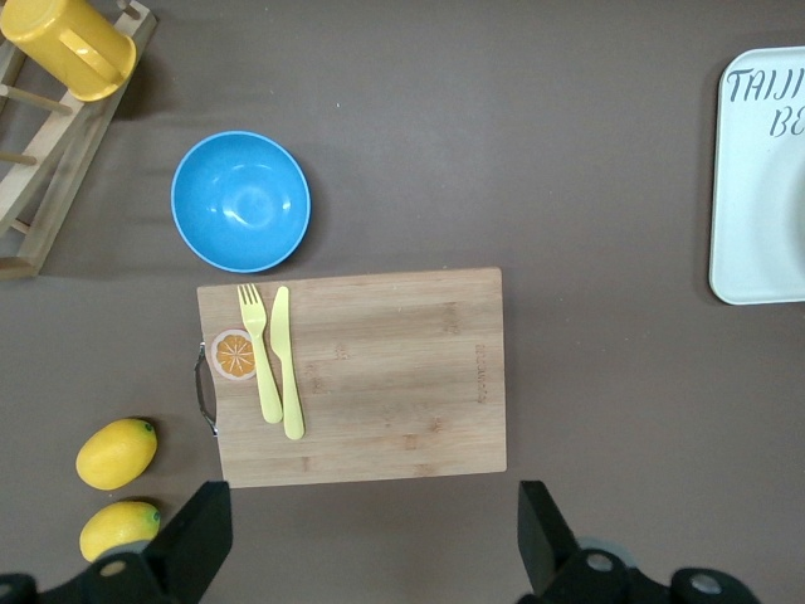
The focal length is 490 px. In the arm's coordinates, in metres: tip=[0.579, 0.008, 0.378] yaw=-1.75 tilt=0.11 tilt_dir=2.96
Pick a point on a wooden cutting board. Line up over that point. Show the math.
Wooden cutting board: pixel (398, 352)
Spot straight below the gripper: (397, 296)
Offset right in the picture ≈ 0.000 m
Offset up in the picture ≈ -0.063 m
Picture right, in the arm's axes = (cos(yaw), sin(yaw)) = (cos(-1.75), sin(-1.75)) = (-0.178, -0.984)
Picture up, in the arm's axes = (-sin(yaw), cos(yaw)) = (0.984, -0.178)
Move = offset right · picture right + offset up · picture up = 0.000 · (-0.178, -0.984) + (-0.063) · (0.984, -0.178) = (-0.062, 0.011) m
Target = tip + move = (0.579, 0.008) + (-0.062, 0.011) = (0.517, 0.019) m
Length of the move = √((-0.062)² + 0.011²) = 0.063 m
Lined up before the move (within 0.02 m)? 0.063 ≥ 0.02, so no
